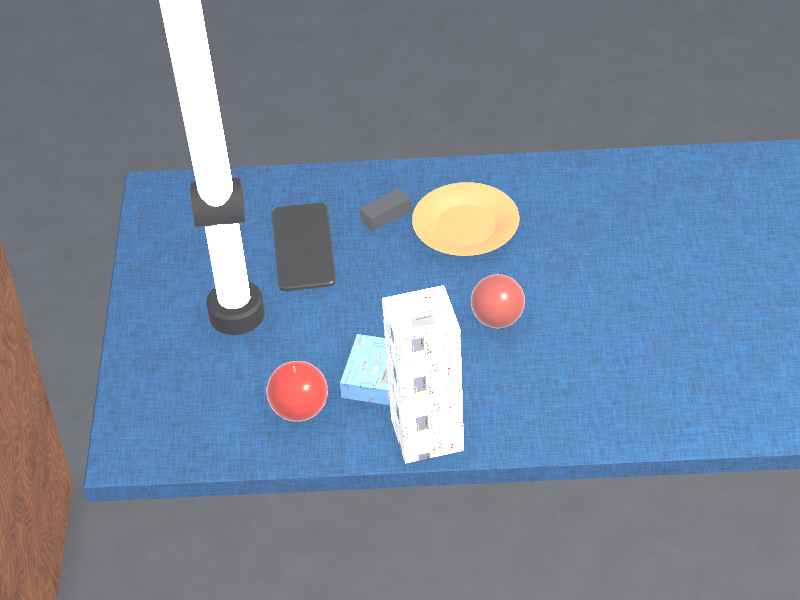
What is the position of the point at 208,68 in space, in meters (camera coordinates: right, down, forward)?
(-0.203, -0.246, 1.796)

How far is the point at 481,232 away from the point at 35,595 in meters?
0.907

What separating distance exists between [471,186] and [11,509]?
0.812 meters

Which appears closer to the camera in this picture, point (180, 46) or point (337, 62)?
point (180, 46)

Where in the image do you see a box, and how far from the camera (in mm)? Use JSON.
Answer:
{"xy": [366, 371], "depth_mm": 2020}

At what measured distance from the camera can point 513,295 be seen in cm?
205.7

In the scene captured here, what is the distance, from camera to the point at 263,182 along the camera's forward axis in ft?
7.570

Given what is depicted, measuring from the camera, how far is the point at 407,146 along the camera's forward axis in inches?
134.09

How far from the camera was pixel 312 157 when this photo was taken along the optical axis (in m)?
3.396

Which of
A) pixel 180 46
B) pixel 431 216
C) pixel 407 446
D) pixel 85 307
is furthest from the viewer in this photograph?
pixel 85 307

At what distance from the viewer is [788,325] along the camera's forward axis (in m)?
2.079

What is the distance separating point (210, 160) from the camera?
6.235ft

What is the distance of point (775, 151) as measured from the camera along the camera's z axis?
7.555 feet

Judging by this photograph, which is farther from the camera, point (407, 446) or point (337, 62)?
point (337, 62)

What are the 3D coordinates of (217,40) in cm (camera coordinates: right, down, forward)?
(-39.7, -56.5, 367.9)

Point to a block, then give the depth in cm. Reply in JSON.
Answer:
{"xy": [385, 209], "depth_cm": 222.4}

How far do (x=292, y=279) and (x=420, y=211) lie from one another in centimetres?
20.0

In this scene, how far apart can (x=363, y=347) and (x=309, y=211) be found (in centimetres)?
27.9

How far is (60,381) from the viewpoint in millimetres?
3007
